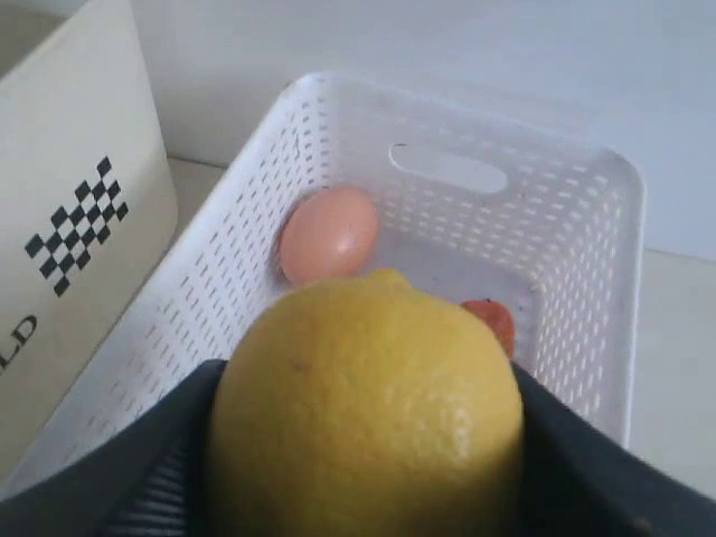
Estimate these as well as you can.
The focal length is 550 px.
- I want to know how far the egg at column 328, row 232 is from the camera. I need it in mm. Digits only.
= 252
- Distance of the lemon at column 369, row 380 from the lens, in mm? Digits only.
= 82
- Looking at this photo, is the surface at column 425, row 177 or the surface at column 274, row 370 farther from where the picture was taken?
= surface at column 425, row 177
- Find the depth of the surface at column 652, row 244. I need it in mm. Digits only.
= 295
